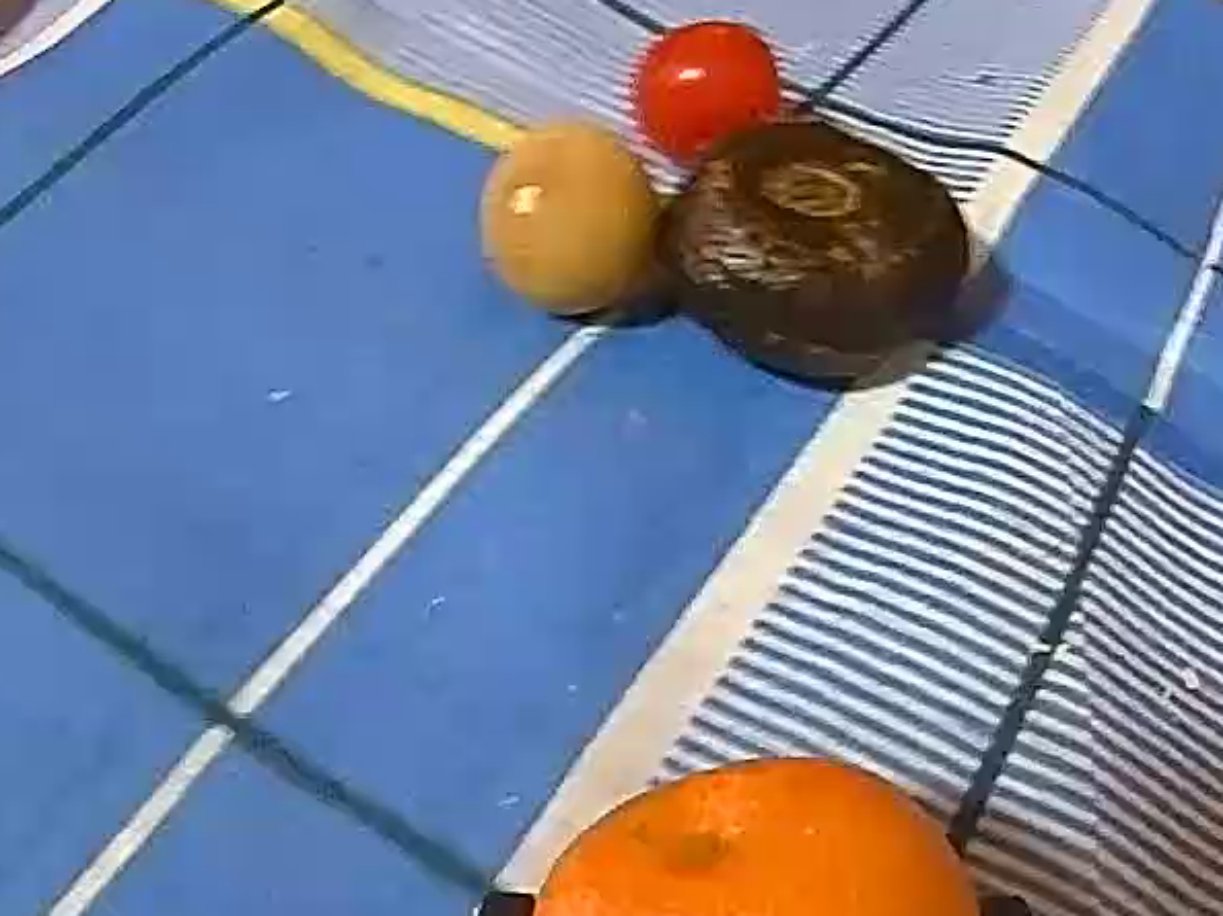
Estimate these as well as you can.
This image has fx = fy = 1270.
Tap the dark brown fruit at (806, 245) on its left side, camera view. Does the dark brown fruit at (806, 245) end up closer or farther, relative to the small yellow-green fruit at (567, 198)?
farther
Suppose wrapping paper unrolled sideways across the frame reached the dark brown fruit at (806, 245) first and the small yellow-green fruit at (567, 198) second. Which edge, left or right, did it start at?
right
